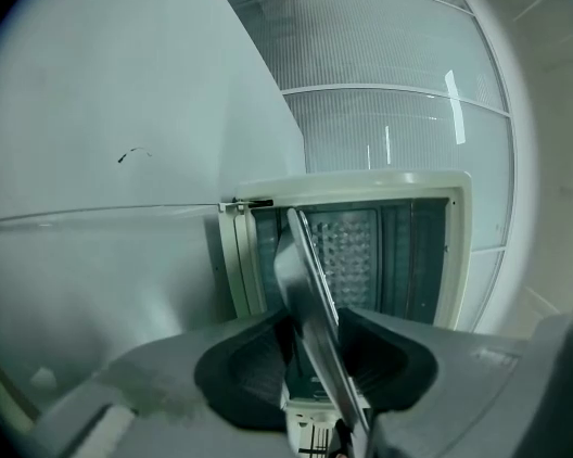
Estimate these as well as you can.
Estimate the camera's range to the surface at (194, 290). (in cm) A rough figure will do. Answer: about 13 centimeters
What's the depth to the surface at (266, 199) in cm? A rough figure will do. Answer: about 16 centimeters
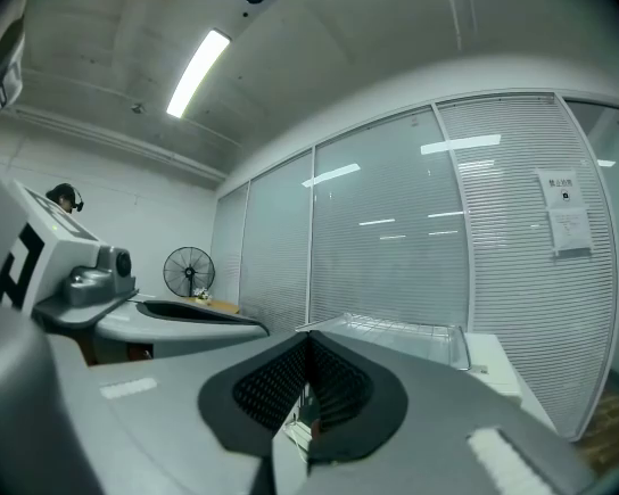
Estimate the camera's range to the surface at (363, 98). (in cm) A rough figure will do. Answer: about 121 centimeters
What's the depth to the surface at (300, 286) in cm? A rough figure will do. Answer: about 138 centimeters
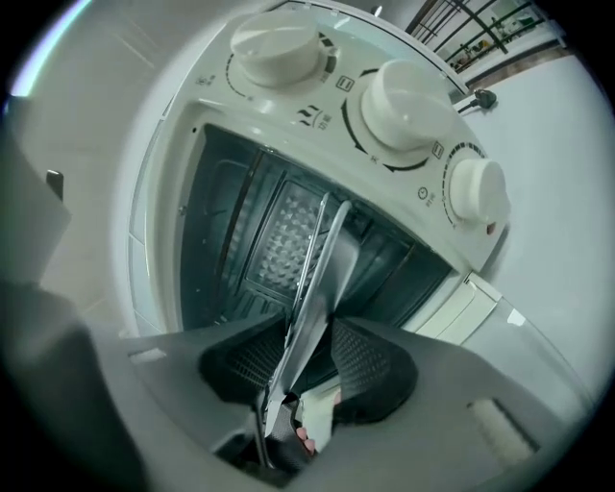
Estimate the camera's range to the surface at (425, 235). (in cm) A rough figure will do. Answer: about 7 centimeters
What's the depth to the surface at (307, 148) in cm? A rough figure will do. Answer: about 6 centimeters
